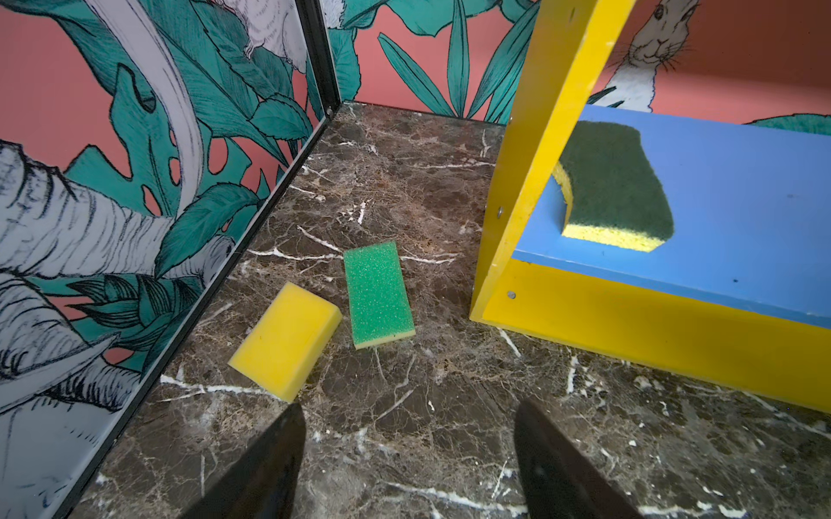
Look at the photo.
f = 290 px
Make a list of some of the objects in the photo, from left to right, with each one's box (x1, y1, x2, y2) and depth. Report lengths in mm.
- yellow sponge: [229, 282, 342, 402]; 297 mm
- green sponge: [344, 242, 415, 349]; 330 mm
- dark green yellow sponge: [554, 121, 674, 252]; 216 mm

